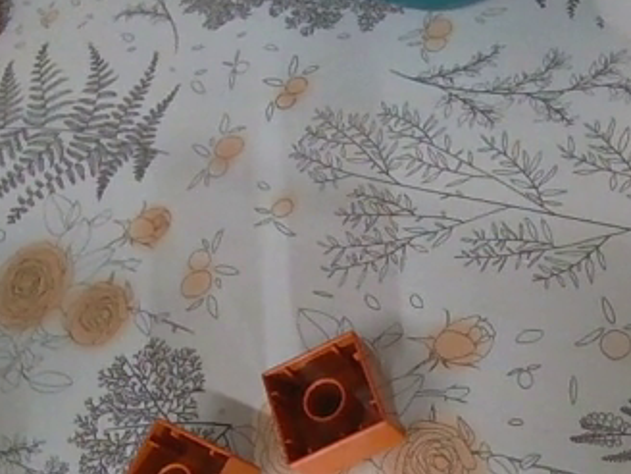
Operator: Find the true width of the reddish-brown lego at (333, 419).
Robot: about 0.033 m
